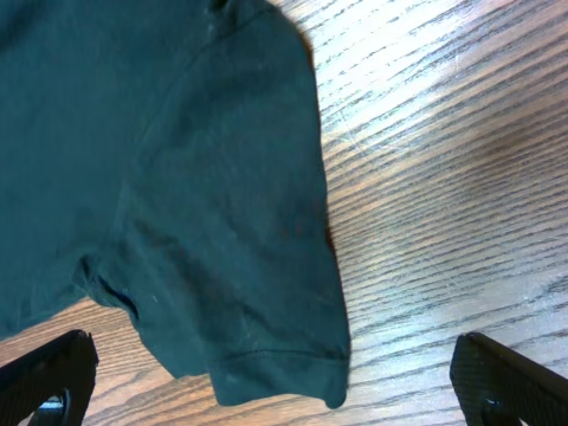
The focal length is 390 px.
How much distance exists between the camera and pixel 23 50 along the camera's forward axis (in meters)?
0.194

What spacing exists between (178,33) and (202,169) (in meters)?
0.059

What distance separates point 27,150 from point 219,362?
0.162m

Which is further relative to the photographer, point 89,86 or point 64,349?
point 89,86

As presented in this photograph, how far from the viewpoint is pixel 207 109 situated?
0.546 feet

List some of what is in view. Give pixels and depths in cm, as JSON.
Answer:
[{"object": "short sleeve", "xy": [255, 284], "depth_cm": 18.6}]

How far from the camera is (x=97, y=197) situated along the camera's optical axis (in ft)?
0.676

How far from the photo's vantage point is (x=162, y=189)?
7.41 inches

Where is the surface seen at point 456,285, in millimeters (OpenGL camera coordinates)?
(68, -29, -154)

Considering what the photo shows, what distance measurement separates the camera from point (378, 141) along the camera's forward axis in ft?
0.485

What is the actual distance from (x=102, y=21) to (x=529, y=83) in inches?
6.92

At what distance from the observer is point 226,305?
0.194m

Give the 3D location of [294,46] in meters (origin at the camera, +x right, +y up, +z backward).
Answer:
(0.004, 0.064, -0.147)

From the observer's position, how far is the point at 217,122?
167 millimetres

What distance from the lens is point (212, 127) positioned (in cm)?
16.8

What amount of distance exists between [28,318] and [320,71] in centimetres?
26.2

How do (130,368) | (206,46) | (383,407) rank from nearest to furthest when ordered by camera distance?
(206,46) < (383,407) < (130,368)

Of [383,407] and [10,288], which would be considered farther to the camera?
[10,288]
